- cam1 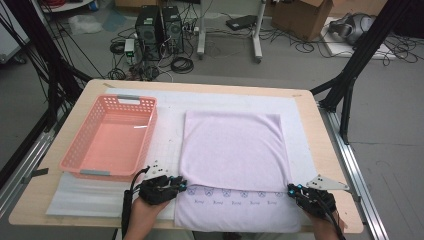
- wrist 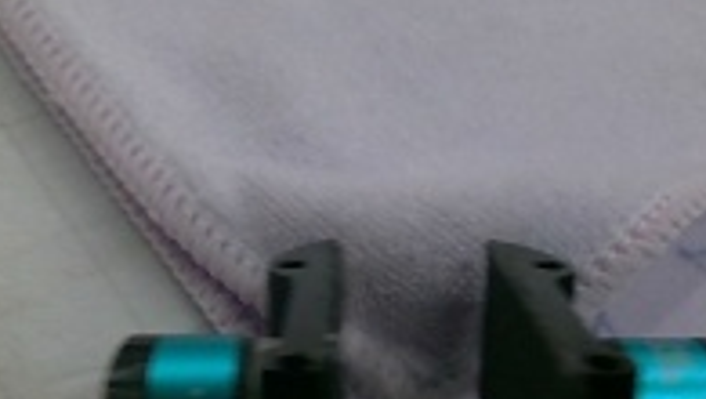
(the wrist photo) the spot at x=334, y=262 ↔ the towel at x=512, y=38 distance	101 mm
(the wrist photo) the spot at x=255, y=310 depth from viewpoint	97 mm
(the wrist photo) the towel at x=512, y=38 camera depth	178 mm
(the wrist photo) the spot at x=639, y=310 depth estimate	131 mm
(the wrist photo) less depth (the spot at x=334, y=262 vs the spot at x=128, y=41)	the spot at x=334, y=262
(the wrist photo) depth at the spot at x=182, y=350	79 mm
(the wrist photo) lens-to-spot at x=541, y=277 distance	91 mm
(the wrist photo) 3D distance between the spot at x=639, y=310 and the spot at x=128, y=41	96 mm
